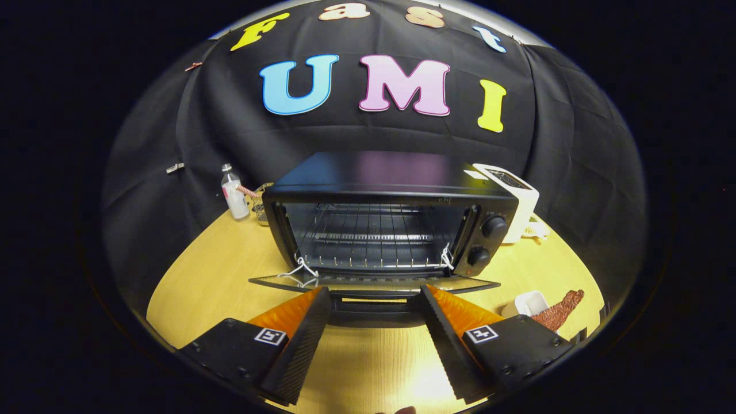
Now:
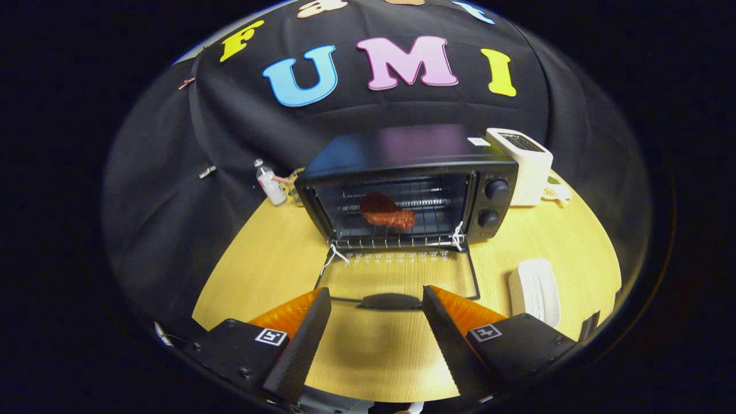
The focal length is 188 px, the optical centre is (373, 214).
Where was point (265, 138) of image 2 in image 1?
[241, 143]
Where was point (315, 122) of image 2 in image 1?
[295, 136]
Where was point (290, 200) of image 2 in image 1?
[252, 217]
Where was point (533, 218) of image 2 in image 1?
[513, 255]
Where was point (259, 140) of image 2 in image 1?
[234, 144]
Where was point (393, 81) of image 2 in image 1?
[385, 104]
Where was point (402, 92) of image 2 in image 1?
[390, 117]
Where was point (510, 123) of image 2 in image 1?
[491, 160]
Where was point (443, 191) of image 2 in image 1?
[425, 225]
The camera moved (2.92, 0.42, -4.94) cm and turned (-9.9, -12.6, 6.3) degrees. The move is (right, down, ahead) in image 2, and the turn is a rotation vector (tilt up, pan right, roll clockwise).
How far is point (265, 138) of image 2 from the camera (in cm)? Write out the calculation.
Same point in image 1: (241, 143)
Lens distortion: too large to triangulate
Depth ≈ 69.5 cm
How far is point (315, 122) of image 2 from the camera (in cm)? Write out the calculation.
Same point in image 1: (295, 136)
Lens distortion: too large to triangulate
Depth ≈ 67.1 cm
